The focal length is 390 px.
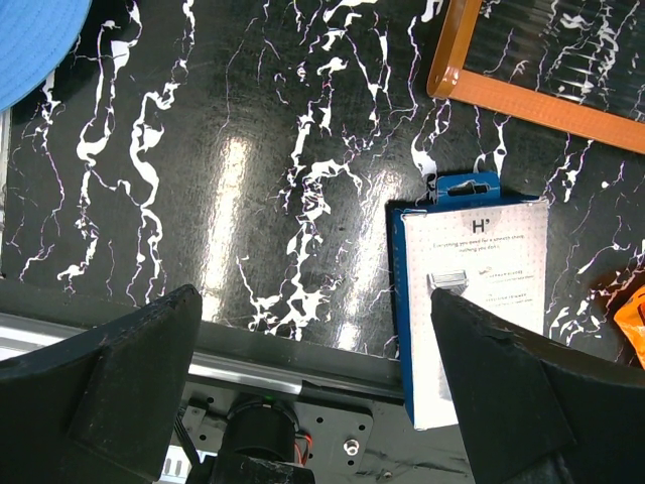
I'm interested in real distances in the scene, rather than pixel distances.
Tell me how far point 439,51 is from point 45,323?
387 millimetres

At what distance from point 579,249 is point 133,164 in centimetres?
38.2

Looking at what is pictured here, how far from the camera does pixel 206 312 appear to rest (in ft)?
1.11

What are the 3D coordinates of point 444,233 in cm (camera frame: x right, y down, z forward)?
(9.1, -0.9, 29.5)

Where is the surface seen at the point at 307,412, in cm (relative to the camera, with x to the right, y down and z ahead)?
(-1.5, 15.5, 36.2)

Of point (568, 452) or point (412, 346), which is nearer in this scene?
point (568, 452)

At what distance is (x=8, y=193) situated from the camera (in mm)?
305

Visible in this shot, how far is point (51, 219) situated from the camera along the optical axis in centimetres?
31.2

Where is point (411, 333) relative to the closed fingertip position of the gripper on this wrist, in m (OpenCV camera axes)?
(0.072, 0.051, 0.165)

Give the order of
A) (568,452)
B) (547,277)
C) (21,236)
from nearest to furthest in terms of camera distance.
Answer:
(568,452)
(21,236)
(547,277)

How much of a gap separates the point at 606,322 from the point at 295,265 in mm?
292

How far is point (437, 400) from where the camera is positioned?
32.8cm

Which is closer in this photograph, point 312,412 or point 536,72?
point 536,72

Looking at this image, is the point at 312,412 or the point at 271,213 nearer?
the point at 271,213

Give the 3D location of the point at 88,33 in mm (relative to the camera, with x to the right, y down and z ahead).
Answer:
(-171, -154, 282)

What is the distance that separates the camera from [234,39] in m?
0.29

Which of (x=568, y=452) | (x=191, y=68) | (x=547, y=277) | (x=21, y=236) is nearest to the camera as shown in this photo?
(x=568, y=452)

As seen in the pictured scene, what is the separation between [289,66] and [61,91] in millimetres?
171

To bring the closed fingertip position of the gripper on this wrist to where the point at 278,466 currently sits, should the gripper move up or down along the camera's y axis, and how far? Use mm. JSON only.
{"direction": "down", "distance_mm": 125}

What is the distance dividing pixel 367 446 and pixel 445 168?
10.51 inches

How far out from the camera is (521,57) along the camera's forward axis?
30.1 cm

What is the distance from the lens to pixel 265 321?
1.123 ft

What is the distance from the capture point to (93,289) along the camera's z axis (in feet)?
1.07

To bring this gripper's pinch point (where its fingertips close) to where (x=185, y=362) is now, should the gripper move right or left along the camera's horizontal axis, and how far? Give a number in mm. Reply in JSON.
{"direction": "left", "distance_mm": 44}

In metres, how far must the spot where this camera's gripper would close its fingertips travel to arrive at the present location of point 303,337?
0.21

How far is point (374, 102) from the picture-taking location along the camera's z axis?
11.98 inches

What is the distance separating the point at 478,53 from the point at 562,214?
5.98 inches
